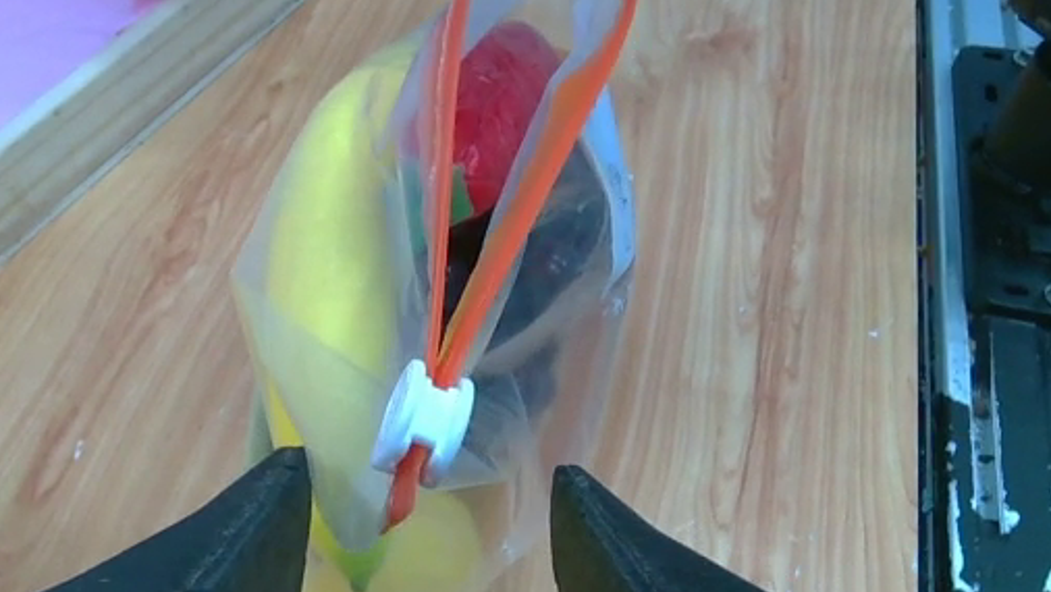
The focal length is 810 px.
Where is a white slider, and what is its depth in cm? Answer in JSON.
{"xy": [426, 416], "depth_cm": 13.6}
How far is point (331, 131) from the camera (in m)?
0.192
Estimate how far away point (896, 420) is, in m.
0.348
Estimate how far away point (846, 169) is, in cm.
43.2
